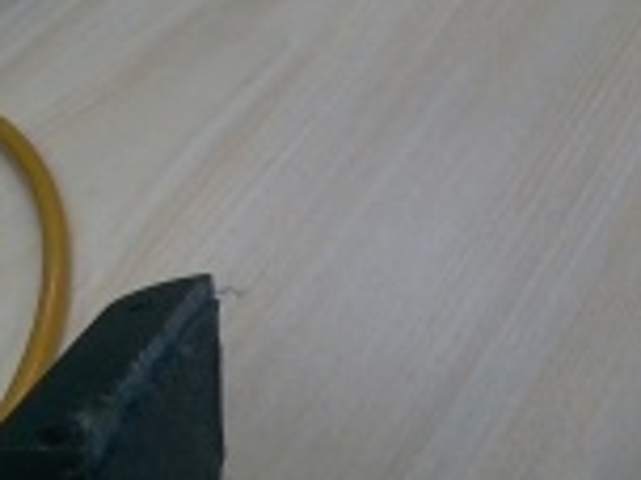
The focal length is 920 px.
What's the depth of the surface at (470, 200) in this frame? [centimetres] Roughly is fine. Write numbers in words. nineteen centimetres
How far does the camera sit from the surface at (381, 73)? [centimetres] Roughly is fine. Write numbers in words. twenty-two centimetres
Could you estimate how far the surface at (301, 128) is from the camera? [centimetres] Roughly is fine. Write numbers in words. twenty-one centimetres
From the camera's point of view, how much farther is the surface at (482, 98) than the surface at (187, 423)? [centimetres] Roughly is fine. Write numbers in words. twelve centimetres
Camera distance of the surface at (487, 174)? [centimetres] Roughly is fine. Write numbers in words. twenty centimetres
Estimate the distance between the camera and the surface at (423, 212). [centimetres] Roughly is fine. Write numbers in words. nineteen centimetres
